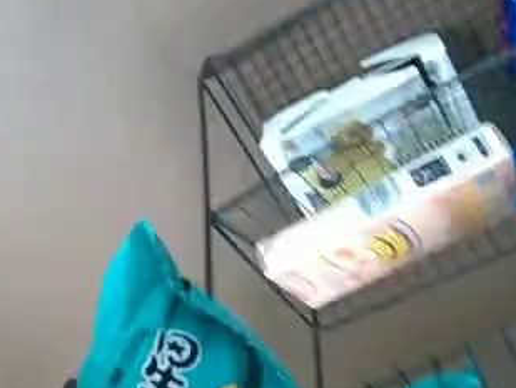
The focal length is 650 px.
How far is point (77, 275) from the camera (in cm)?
66.4
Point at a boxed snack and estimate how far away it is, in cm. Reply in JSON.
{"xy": [453, 193], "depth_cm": 36.3}
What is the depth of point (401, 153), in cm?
50.6
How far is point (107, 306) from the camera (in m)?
0.13
